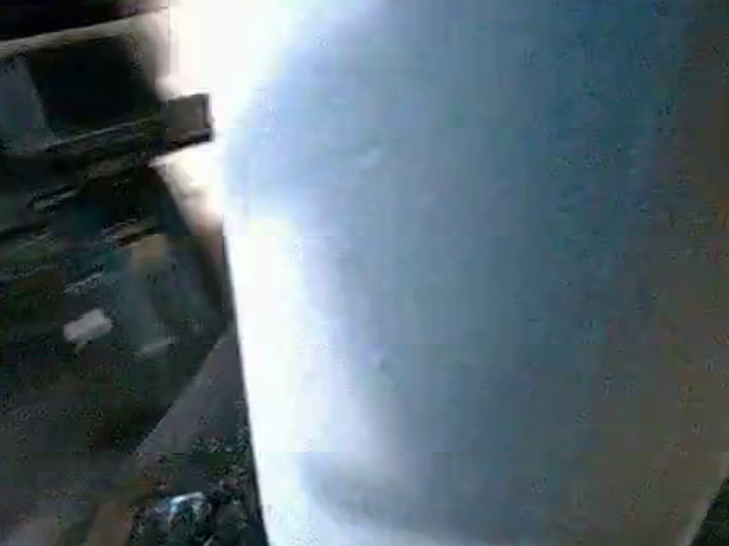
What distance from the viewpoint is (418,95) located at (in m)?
0.045

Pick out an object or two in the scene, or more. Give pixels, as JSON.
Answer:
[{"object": "leg", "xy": [485, 307]}]

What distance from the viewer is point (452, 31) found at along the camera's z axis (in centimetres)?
4.3

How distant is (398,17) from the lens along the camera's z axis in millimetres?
44

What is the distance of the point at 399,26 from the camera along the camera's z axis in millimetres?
44

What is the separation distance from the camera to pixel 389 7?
1.71 inches
